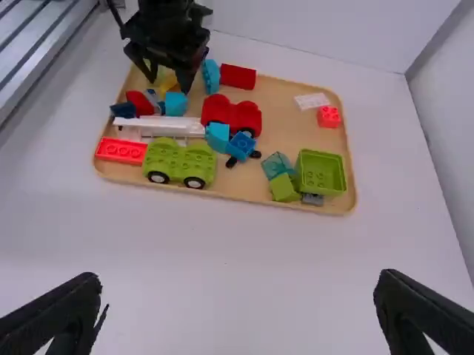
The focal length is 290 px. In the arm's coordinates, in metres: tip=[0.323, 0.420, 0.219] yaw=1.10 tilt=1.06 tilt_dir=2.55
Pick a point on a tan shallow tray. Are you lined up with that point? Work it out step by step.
Tan shallow tray: at (274, 126)
Where the gripper would land if lowered straight down: (193, 348)
Error right in the image: about 0.110 m
Error up in the image: about 0.326 m
Image right, in the arm's axes = (cos(yaw), sin(yaw)) = (cos(1.10), sin(1.10)) = (0.454, 0.891)
Image up, in the arm's axes = (-sin(yaw), cos(yaw)) = (-0.891, 0.454)
Move = error right * image right + error up * image up = 0.110 * (0.454, 0.891) + 0.326 * (-0.891, 0.454) = (-0.241, 0.246) m
Target = tip + move = (0.323, 0.420) + (-0.241, 0.246) = (0.082, 0.666) m
Length of the move = sqrt((-0.241)^2 + 0.246^2) = 0.344 m
Lined up (within 0.02 m)? 0.344 >= 0.02, so no
